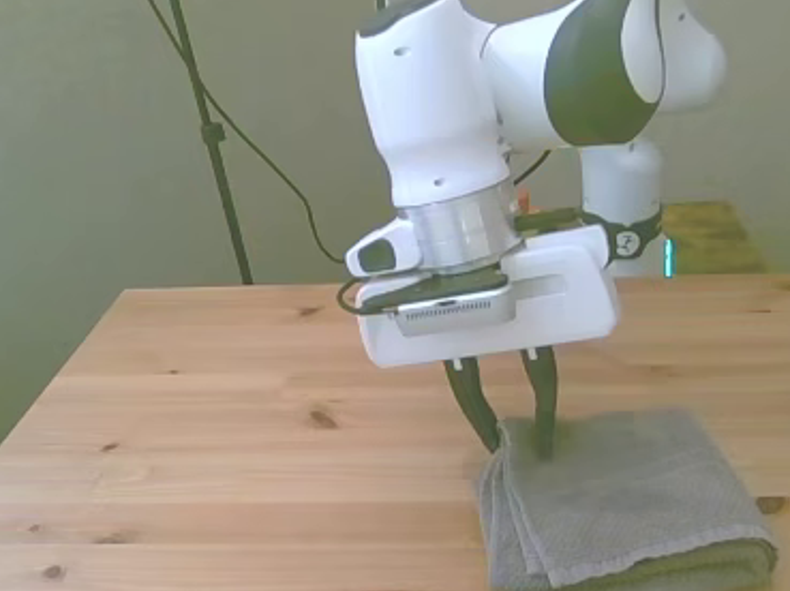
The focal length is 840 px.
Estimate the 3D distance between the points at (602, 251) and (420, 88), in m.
0.169
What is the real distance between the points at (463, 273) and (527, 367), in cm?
9.2
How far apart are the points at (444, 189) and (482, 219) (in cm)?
3.4
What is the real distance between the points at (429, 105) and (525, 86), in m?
0.077
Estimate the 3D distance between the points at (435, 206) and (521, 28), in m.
0.144
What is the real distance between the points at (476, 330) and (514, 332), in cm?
3.0
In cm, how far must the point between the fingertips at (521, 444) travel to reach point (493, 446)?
2.3
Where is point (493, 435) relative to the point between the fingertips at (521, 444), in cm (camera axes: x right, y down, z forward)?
-2.3, -0.7, 0.1
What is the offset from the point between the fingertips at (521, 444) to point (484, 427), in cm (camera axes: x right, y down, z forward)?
-3.0, -1.5, -1.2
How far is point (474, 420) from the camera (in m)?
0.676
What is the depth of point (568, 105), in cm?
57.0
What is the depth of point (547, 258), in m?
0.597
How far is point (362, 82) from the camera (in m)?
0.567
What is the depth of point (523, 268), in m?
0.605
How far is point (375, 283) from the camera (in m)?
0.629
